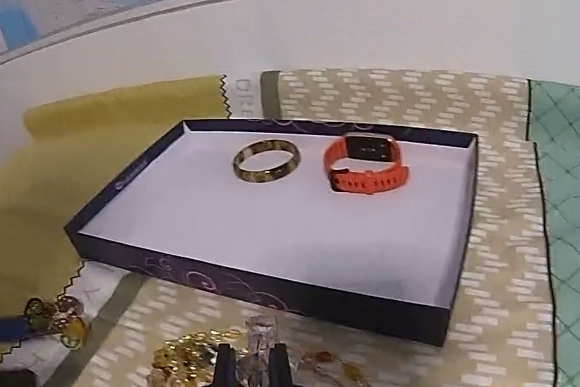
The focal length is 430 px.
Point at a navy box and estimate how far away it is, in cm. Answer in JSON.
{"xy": [370, 262], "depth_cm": 26.8}
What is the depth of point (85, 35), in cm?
53.7
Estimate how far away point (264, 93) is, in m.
0.466
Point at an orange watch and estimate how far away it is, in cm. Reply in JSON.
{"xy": [358, 146], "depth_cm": 35.0}
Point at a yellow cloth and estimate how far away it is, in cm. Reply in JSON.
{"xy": [3, 250], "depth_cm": 39.6}
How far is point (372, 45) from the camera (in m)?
0.399
